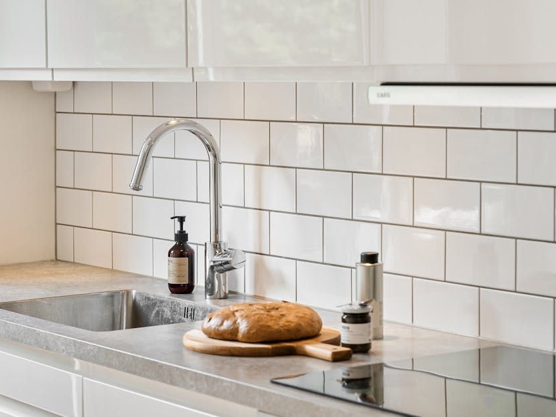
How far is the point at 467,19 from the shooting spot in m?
1.72

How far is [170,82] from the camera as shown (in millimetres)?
2851

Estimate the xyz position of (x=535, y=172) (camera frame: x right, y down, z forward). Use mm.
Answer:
(492, -69, 2012)

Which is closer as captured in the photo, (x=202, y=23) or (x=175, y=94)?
(x=202, y=23)

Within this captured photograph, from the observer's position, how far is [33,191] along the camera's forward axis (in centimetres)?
322

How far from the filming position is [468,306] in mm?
2153

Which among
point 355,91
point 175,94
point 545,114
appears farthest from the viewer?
point 175,94

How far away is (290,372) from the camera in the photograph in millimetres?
1855

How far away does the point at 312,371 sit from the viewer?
1.86 metres

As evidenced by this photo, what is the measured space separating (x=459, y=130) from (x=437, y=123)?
0.19 ft

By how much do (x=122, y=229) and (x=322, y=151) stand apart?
847mm

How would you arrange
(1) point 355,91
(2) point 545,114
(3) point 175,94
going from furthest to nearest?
(3) point 175,94, (1) point 355,91, (2) point 545,114

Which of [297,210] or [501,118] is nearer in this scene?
[501,118]

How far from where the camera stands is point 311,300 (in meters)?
2.50

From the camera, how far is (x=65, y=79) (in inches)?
103

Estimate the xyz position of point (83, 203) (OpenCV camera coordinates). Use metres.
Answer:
(-0.60, -0.01, 3.18)

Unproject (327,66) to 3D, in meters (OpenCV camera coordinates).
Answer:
(0.09, -0.27, 1.97)

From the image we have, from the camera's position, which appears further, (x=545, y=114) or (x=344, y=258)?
(x=344, y=258)

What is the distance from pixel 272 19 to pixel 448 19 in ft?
1.38

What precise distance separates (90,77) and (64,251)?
34.5 inches

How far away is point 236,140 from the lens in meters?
2.65

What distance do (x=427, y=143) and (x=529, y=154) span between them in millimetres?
251

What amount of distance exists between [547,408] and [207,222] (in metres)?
1.31
